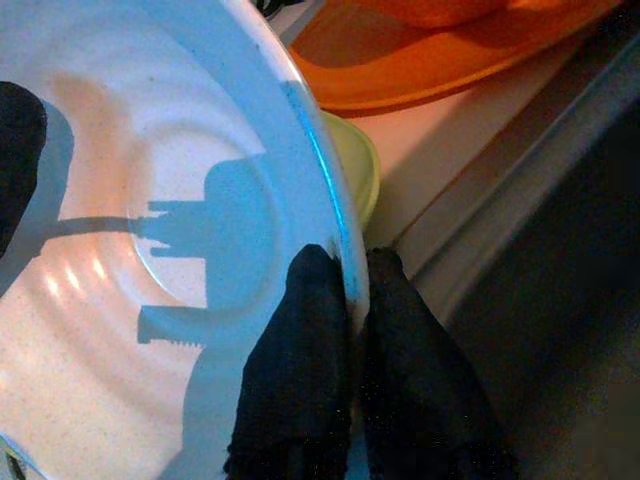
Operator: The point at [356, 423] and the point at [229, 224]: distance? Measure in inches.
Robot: Approximately 3 in.
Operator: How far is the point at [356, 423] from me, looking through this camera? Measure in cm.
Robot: Approximately 7 cm.
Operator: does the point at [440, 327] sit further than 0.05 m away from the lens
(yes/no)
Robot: Yes.
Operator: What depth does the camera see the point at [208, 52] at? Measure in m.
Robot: Approximately 0.09 m.
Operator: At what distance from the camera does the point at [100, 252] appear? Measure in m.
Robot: Approximately 0.15 m.
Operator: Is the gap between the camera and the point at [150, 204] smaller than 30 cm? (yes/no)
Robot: Yes.
